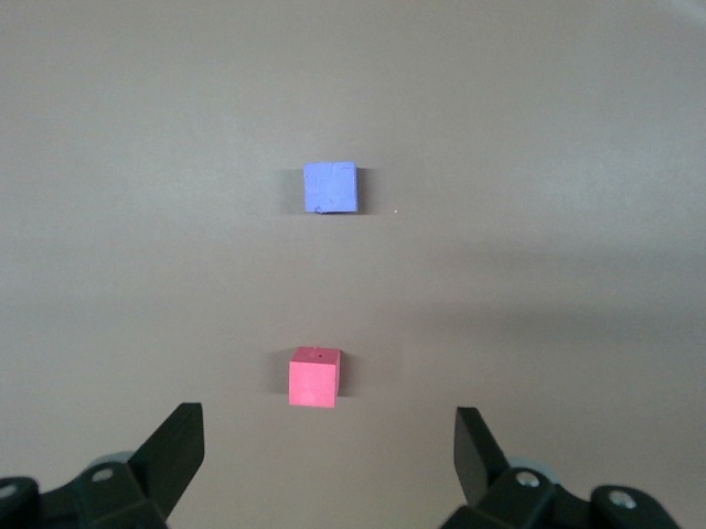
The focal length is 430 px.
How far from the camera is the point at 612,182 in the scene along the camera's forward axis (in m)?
0.554

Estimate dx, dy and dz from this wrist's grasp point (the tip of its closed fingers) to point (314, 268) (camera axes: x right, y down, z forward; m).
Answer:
(-0.047, -0.063, 0.425)

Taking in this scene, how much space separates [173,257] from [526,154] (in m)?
0.498

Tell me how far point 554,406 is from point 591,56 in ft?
1.531

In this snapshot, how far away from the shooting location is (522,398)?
23.60 inches

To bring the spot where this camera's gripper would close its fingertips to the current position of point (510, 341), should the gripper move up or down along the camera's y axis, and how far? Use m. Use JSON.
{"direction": "down", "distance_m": 0.037}

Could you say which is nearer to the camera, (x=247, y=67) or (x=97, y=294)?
(x=247, y=67)

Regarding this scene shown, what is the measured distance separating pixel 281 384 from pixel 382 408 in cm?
14.8

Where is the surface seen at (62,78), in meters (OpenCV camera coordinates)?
(-0.397, -0.257, 0.571)

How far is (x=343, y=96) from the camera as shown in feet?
1.827

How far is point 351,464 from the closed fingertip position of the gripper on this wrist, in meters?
0.514

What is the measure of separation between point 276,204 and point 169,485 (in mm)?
483

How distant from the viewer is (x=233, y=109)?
566mm

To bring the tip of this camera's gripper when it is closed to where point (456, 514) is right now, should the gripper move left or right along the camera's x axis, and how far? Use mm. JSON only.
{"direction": "right", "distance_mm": 30}

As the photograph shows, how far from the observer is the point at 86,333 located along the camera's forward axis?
619 mm

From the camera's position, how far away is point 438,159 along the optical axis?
562mm

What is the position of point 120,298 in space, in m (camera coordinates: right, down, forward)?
(-0.338, 0.041, 0.609)

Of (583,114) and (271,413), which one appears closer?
(583,114)

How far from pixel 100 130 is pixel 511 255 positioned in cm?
58.2

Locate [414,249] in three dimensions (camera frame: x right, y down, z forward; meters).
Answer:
(0.078, -0.027, 0.579)

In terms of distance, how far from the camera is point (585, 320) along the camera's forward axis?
580 millimetres

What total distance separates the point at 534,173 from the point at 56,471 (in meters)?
0.824

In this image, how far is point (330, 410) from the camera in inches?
24.27

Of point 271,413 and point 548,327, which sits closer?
point 548,327

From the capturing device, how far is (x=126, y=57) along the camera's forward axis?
0.564 metres
